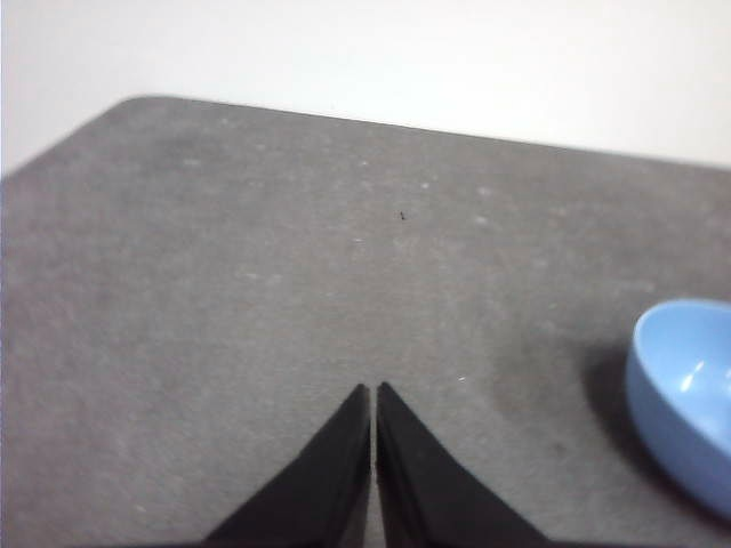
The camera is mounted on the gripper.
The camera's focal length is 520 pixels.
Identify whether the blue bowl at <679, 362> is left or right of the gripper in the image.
right
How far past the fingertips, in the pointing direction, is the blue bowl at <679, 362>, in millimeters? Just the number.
163
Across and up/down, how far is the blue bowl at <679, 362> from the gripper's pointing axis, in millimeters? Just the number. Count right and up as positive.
[178, -84]
